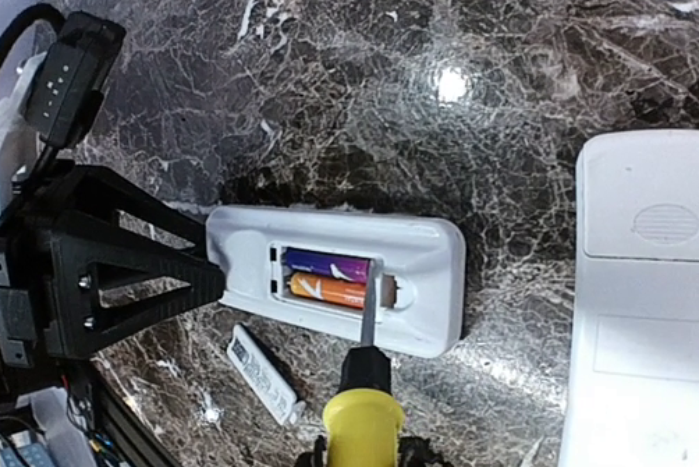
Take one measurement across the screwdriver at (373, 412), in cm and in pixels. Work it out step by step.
True span ≈ 1.8 cm
Endpoints: (323, 412), (403, 413)
Apparent span = √((403 - 323)² + (413 - 412)²) = 80 px
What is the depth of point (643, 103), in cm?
12.4
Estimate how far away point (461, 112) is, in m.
0.162
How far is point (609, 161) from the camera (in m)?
0.119
